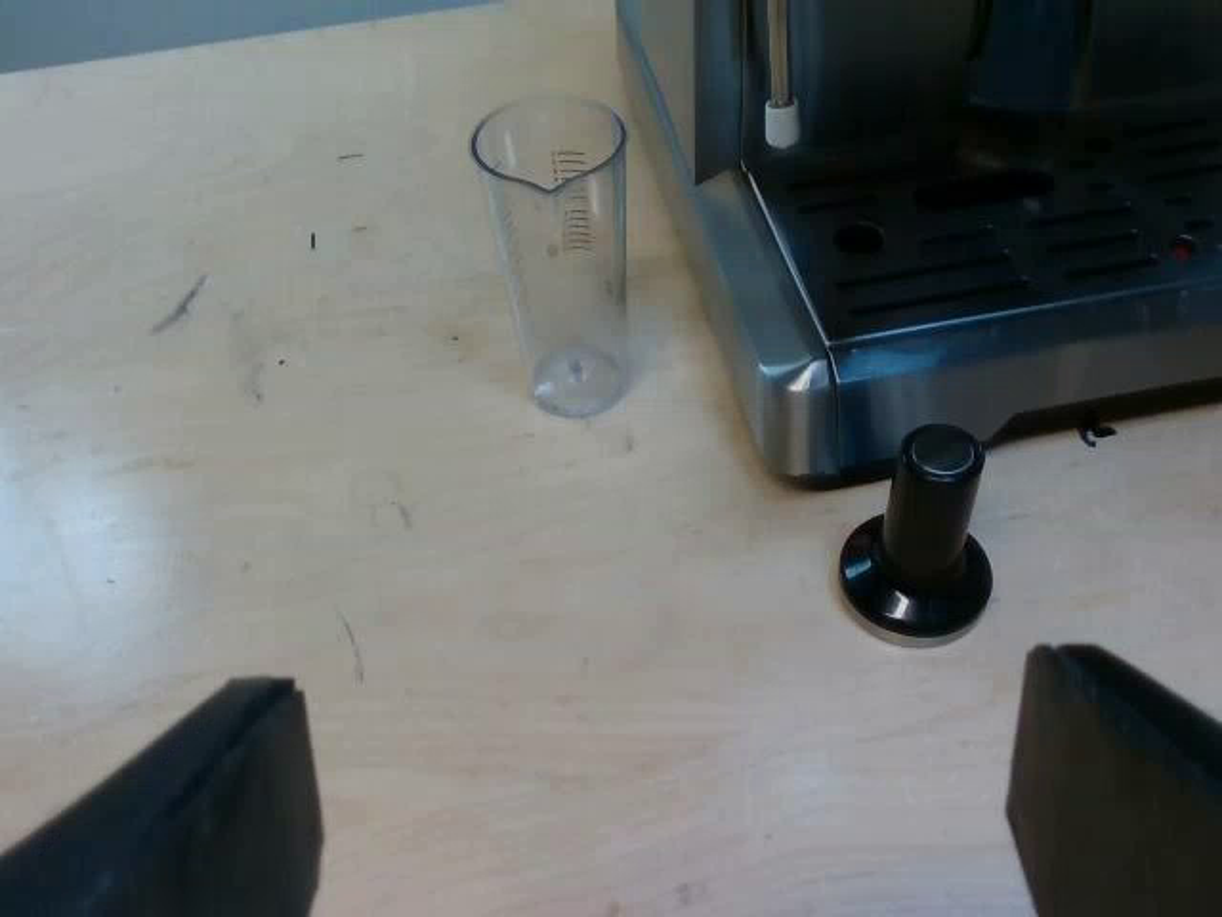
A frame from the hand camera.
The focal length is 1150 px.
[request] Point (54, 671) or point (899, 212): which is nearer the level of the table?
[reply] Point (54, 671).
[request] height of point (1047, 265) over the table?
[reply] Approximately 0.057 meters.
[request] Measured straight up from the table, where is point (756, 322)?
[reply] Approximately 0.052 meters.
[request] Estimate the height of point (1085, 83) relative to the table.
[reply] Approximately 0.070 meters.
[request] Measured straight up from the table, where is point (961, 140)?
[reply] Approximately 0.060 meters.
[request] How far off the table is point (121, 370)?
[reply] Approximately 0.000 meters.
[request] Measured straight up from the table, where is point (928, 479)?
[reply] Approximately 0.068 meters.
